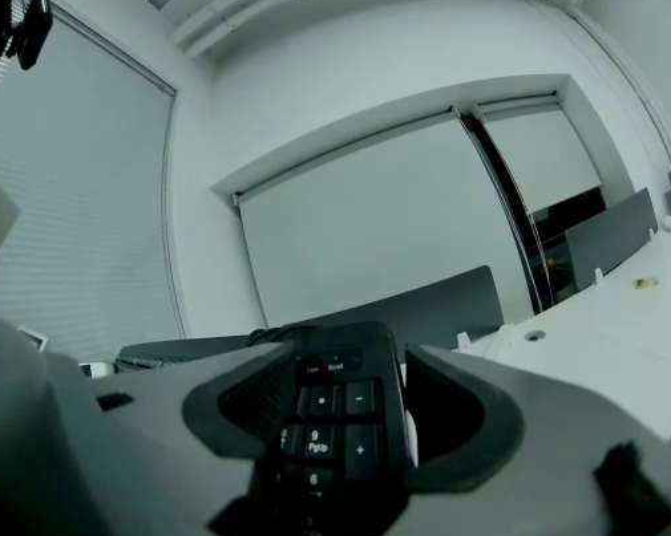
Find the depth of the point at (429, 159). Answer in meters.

0.772 m

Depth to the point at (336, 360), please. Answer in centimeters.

11.6 cm

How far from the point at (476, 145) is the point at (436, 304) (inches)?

31.0 in

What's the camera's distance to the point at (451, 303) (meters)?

0.602 m

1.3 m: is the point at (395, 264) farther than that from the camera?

no

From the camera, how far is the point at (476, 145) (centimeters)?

72.4 cm

